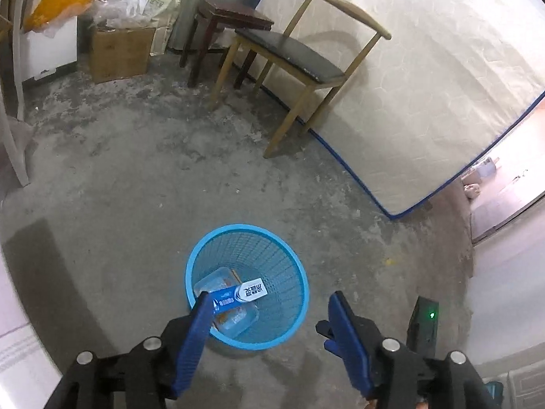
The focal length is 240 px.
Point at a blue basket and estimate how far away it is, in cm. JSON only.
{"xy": [244, 248], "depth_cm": 56.1}
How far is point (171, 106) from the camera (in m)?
0.88
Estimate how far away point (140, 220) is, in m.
0.63
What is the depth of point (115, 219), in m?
0.59
